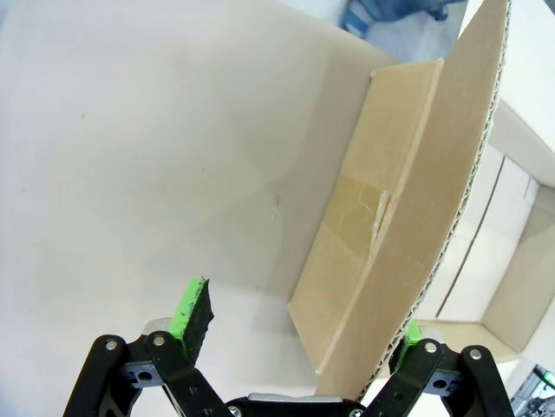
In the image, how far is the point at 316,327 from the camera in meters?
0.248

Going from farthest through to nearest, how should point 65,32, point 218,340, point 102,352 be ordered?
point 218,340 → point 65,32 → point 102,352

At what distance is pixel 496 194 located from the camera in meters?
0.342

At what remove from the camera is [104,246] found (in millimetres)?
263

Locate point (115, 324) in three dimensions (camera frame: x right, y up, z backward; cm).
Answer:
(-17.1, -11.7, -28.7)

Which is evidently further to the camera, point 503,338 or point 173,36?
point 503,338

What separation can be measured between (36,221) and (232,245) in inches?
7.75

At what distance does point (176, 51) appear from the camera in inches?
9.01

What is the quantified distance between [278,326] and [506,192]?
340 mm

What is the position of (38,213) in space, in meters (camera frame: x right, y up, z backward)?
(-0.227, 0.000, -0.238)

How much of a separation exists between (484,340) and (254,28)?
1.570 ft

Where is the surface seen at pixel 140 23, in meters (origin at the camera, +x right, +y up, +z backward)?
(-0.115, 0.158, -0.214)

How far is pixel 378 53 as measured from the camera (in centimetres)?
26.3

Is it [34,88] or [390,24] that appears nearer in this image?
[34,88]

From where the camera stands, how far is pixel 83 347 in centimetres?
28.6

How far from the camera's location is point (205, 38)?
0.231 meters

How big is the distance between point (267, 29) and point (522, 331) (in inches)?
19.44

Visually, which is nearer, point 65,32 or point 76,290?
point 65,32

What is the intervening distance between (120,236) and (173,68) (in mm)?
156

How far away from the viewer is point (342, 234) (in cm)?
24.9

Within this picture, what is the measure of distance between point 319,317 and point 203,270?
118mm

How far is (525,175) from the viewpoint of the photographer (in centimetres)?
34.7

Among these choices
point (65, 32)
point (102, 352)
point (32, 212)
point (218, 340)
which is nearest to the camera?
point (102, 352)
